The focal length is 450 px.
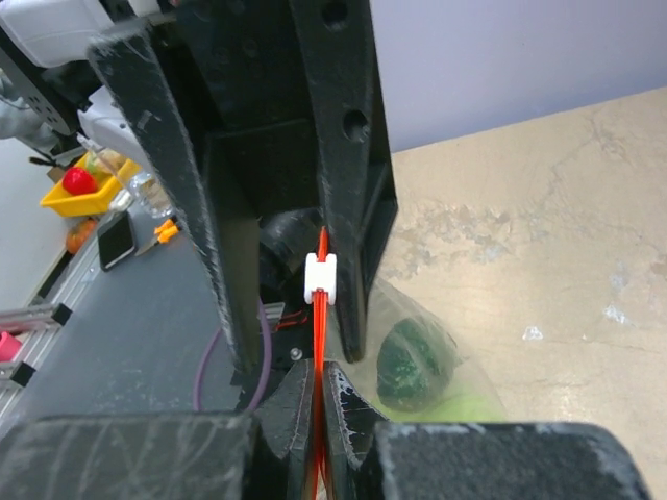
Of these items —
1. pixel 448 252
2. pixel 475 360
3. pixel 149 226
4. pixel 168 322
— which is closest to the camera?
pixel 475 360

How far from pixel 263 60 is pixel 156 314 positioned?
57.3 cm

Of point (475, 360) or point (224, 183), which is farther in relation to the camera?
point (475, 360)

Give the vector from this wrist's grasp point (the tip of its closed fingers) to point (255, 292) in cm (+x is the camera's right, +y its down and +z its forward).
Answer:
(-2.6, -2.1, 3.2)

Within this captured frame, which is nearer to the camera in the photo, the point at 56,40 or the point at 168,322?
the point at 56,40

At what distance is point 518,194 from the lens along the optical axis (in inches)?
21.17

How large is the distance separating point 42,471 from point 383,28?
644mm

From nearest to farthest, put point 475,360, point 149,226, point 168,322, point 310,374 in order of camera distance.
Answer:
point 310,374 < point 475,360 < point 168,322 < point 149,226

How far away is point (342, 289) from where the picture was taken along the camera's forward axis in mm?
154

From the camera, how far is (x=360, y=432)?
0.08 meters

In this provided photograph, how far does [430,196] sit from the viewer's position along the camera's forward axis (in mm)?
600

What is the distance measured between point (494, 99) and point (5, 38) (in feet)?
1.85

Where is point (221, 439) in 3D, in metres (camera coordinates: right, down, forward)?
(-0.010, 0.016, 0.038)

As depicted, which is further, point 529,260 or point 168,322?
point 168,322

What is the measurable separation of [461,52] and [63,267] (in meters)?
2.75

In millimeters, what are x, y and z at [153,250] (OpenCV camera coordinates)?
(-312, 1, 778)

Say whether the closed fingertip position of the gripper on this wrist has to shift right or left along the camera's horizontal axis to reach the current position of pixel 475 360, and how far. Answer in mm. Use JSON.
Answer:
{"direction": "right", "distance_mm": 136}

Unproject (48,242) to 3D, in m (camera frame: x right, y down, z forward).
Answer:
(-1.651, -0.045, 2.570)

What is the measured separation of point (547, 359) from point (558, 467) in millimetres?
409

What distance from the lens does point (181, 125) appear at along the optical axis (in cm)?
14.5

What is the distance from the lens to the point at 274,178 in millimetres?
183

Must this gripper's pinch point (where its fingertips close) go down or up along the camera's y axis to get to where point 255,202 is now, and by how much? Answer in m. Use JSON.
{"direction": "up", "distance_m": 0.058}

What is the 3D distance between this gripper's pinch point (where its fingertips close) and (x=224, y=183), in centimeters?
7.4

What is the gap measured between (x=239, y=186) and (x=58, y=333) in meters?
0.70

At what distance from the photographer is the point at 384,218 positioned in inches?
7.59

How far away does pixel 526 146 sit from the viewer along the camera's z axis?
0.59m

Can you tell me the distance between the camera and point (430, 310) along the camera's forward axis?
18.75 inches
